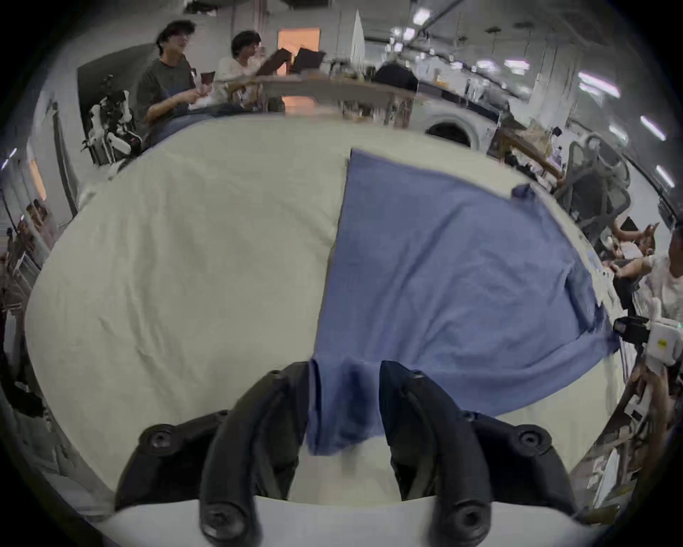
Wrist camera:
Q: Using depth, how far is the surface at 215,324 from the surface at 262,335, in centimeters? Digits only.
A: 4.4
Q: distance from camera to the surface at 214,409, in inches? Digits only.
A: 4.2
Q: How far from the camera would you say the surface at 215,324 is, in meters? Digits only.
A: 0.147
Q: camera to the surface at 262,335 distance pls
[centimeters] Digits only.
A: 14.9
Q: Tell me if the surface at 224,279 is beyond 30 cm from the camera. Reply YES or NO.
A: NO
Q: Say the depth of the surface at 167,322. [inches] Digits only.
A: 5.4
